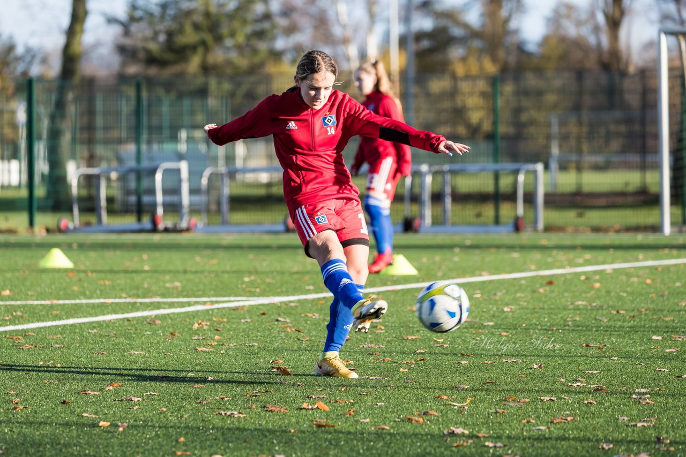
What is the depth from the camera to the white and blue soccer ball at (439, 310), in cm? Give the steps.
Edge pixels: (416, 307), (469, 307)
Physical size across the line of sight ≈ 28.6 cm
Apparent size = 469 - 416 = 53 px
Focal length ≈ 1820 px
Distance = focal length · physical size / apparent size = 1820 · 28.6 / 53 = 982.1 cm
